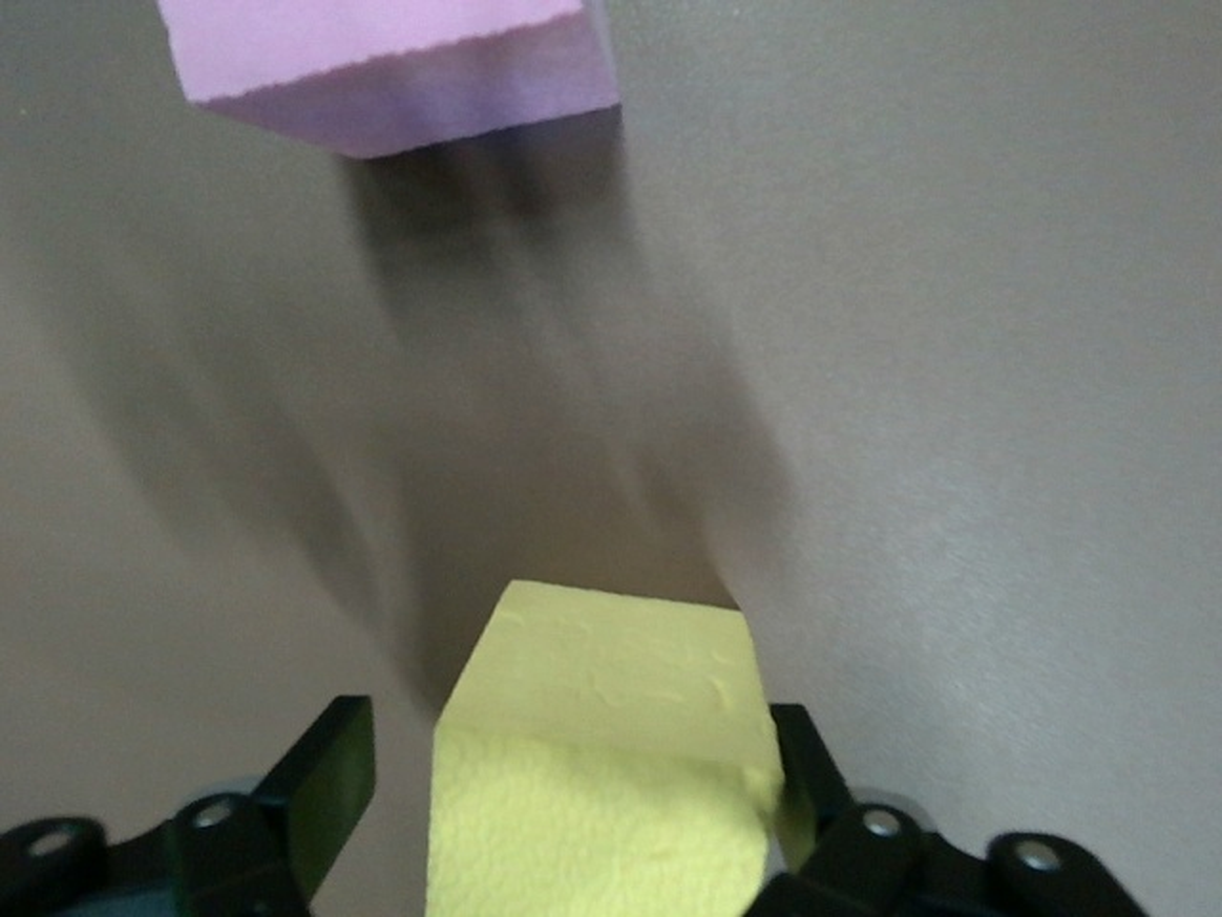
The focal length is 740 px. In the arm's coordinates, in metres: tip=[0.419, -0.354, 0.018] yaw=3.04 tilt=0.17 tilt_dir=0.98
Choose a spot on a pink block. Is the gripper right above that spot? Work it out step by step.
Pink block: at (358, 77)
Where the gripper would land: (570, 746)
Error right in the picture ≈ -0.022 m
Error up in the picture ≈ 0.129 m
Picture right, in the arm's axes = (cos(yaw), sin(yaw)) = (cos(3.04), sin(3.04)) = (-0.995, 0.101)
Picture up, in the arm's axes = (-sin(yaw), cos(yaw)) = (-0.101, -0.995)
Move = error right × picture right + error up × picture up = -0.022 × (-0.995, 0.101) + 0.129 × (-0.101, -0.995) = (0.009, -0.131) m
New position = tip + move = (0.419, -0.354) + (0.009, -0.131) = (0.428, -0.485) m
Length of the move = √(0.009² + (-0.131)²) = 0.131 m
Lined up (within 0.02 m)? 0.131 ≥ 0.02, so no
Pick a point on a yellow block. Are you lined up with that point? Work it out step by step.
Yellow block: at (608, 765)
Where the gripper would land: (570, 746)
Error right in the picture ≈ 0.013 m
Error up in the picture ≈ 0.023 m (measured in the arm's xy plane; from this camera angle, the point appears below the landing spot)
Picture right, in the arm's axes = (cos(yaw), sin(yaw)) = (cos(3.04), sin(3.04)) = (-0.995, 0.101)
Picture up, in the arm's axes = (-sin(yaw), cos(yaw)) = (-0.101, -0.995)
Move = error right × picture right + error up × picture up = 0.013 × (-0.995, 0.101) + 0.023 × (-0.101, -0.995) = (-0.015, -0.022) m
New position = tip + move = (0.419, -0.354) + (-0.015, -0.022) = (0.404, -0.376) m
Length of the move = √((-0.015)² + (-0.022)²) = 0.027 m
Lined up (within 0.02 m)? 0.027 ≥ 0.02, so no
